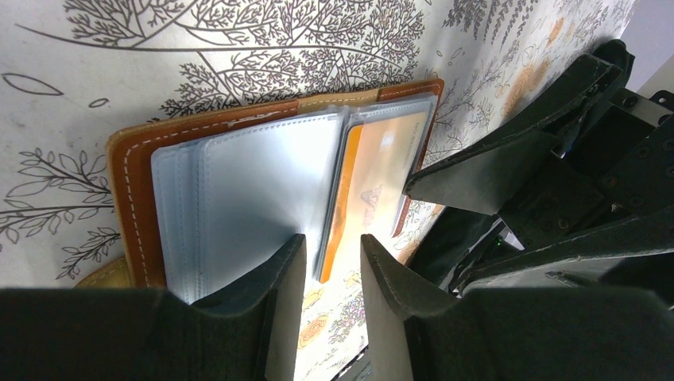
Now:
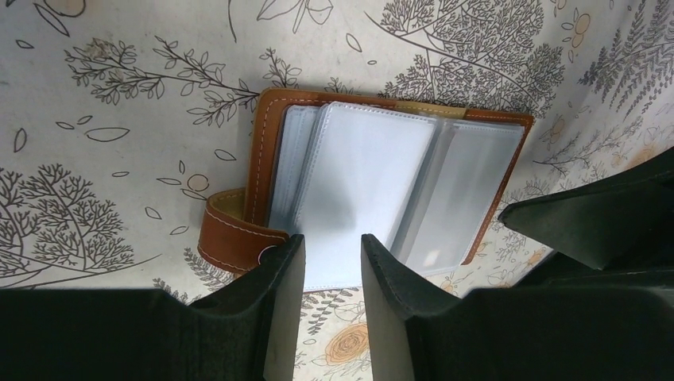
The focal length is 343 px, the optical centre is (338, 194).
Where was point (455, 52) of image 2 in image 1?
[253, 41]
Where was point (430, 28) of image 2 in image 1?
[188, 19]
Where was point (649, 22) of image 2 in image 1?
out of view
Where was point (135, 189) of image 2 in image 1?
out of view
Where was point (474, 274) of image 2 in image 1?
hidden
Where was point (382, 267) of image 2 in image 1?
on the gripper
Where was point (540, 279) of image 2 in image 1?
[447, 225]
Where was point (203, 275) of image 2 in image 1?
out of view
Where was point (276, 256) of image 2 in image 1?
on the gripper
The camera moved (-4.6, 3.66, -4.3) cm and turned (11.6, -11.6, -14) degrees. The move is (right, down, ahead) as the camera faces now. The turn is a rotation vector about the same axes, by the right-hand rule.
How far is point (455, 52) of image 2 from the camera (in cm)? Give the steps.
Match in image 1: (253, 41)
Lens distortion: small
With the camera's turn undone = (253, 41) rotated by (-11.6, 11.6, 14) degrees = (355, 114)
Parallax in x = 355 − 455 = -100 px
Pixels from centre = 355 − 338 = 17 px
Depth = (focal length × move right − pixels from centre × move ahead) / parallax = (343 × (-4.6) − 17 × (-4.3)) / (-100) = (-1577.8 − (-73.1)) / (-100) = -1504.7 / (-100) = 15.0 cm
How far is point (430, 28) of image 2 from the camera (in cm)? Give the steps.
Match in image 1: (188, 19)
Lens distortion: small
With the camera's turn undone = (188, 19) rotated by (-11.6, 11.6, 14) degrees = (305, 87)
Parallax in x = 305 − 430 = -125 px
Pixels from centre = 305 − 338 = -33 px
Depth = (focal length × move right − pixels from centre × move ahead) / parallax = (343 × (-4.6) − (-33) × (-4.3)) / (-125) = (-1577.8 − 141.9) / (-125) = -1719.7 / (-125) = 13.8 cm
